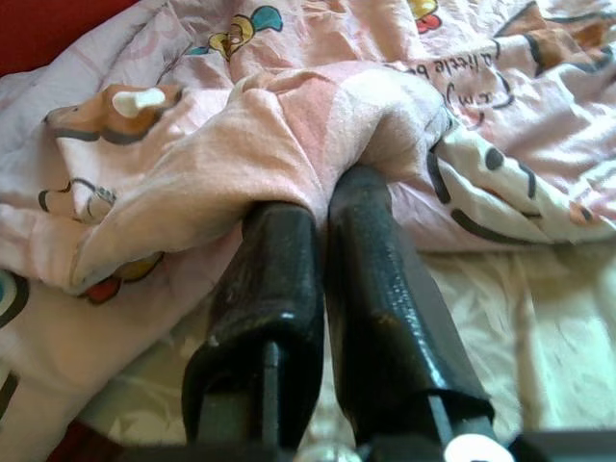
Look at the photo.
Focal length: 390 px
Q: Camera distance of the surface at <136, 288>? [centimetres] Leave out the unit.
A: 32.7
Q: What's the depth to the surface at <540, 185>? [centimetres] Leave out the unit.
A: 32.4
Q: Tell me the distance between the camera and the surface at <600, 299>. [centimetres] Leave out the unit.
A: 33.4
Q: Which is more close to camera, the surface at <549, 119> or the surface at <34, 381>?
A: surface at <34, 381>
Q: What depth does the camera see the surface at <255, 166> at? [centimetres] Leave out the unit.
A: 7.6
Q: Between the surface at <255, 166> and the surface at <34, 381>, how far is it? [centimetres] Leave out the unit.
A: 33.6
